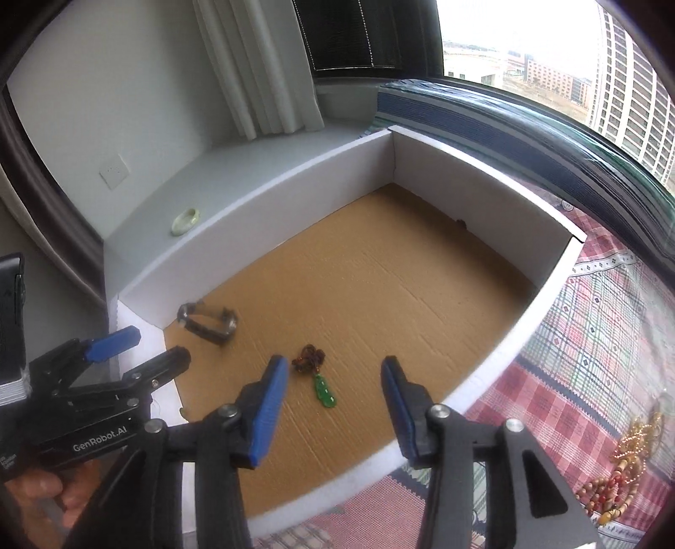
Q: Could you tell me how far apart the spot at pixel <217, 376> and the spot at pixel <331, 262> really are?
A: 19.6cm
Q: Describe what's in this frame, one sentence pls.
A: Gripper fingers reach toward an open white-sided box with a brown cardboard bottom holding a dark band-like loop and a green pendant on dark red beads, set on a patchwork cloth by a window.
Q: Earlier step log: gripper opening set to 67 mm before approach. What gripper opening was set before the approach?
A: 67 mm
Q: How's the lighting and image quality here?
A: Daylight from the window lights the scene well enough, though the view outside is washed out and the image is a bit soft.
Q: camera to the spot at pixel <465, 220> distance pls
A: 30.6cm
Q: Any idea how far the white cardboard box located at <261, 203> is from the black wristwatch located at <211, 323>?
A: 16.6cm
Q: Which of the spot at pixel <527, 210> and the black wristwatch located at <211, 323> is at the front, depth-wise?
A: the spot at pixel <527, 210>
